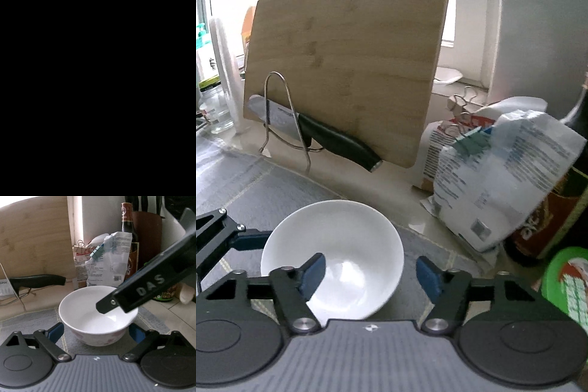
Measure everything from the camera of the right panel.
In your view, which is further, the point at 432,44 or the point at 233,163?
the point at 233,163

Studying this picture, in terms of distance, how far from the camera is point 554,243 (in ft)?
0.573

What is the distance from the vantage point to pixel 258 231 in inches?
6.59

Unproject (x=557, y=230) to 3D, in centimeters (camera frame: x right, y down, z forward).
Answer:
(15.3, 2.9, 16.3)

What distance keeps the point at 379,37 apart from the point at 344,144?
0.130 metres

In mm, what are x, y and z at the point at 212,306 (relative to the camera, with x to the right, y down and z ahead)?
(-55, 34, 47)

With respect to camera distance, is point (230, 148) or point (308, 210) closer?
point (308, 210)

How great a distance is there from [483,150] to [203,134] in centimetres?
65.9

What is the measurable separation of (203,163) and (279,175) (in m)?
0.218

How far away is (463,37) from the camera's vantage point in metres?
0.283

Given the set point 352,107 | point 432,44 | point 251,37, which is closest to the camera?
point 432,44

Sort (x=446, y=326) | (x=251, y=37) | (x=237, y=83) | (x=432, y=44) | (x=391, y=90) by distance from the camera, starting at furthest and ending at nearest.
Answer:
(x=237, y=83) → (x=251, y=37) → (x=391, y=90) → (x=432, y=44) → (x=446, y=326)

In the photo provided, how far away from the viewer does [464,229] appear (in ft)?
0.700

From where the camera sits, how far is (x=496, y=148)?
17.3 centimetres

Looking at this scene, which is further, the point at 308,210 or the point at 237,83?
the point at 237,83

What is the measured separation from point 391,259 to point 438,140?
0.494 ft

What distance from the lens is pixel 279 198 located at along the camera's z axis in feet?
0.890

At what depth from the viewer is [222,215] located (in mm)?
156

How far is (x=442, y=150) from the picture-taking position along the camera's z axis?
0.730 feet

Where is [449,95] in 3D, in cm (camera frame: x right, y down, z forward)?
(7.4, -12.5, 25.4)

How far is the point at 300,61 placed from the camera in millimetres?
251

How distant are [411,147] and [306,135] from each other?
145mm

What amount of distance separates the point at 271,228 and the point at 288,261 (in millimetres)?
92
